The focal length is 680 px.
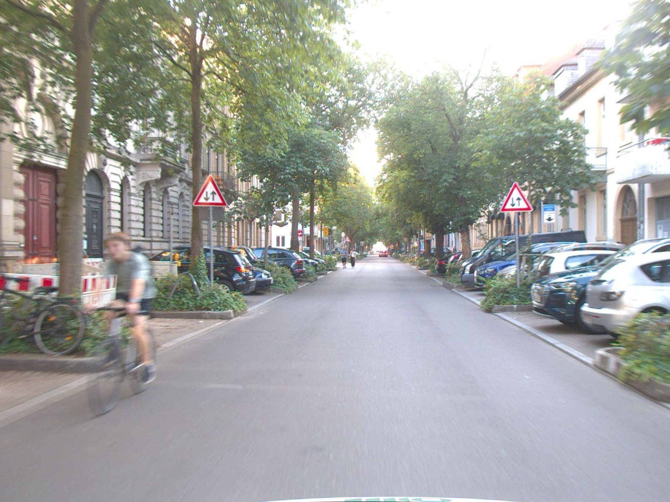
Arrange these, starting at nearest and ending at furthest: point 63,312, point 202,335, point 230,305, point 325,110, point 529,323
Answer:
point 63,312, point 202,335, point 529,323, point 230,305, point 325,110

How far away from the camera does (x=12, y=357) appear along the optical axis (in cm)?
902

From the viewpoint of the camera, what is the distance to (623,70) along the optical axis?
8453mm

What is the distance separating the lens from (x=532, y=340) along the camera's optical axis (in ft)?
39.4

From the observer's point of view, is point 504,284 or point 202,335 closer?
point 202,335

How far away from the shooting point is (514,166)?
18.3 m

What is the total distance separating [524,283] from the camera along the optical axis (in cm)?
1775

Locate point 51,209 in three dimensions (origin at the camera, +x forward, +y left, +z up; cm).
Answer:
(2163, 891, 124)

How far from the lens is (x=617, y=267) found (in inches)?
453

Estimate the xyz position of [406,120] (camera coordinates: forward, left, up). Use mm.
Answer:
(28582, -3038, 5304)

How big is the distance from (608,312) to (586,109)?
2306cm

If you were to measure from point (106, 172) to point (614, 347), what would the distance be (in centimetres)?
2041

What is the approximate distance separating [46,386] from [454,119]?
2318 cm

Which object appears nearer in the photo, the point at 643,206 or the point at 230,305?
the point at 230,305

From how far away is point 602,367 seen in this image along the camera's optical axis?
29.7ft

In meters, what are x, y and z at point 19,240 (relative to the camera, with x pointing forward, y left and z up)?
(18.89, 8.64, 0.27)

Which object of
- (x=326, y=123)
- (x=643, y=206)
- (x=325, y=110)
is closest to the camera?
(x=643, y=206)

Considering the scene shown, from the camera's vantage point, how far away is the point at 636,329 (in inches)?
322

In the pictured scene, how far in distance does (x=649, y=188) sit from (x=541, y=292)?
519 inches

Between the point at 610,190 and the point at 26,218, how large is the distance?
72.6 feet

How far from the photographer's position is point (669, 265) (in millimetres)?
10414

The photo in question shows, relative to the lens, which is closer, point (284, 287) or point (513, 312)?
point (513, 312)

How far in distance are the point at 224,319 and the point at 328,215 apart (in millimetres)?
36598
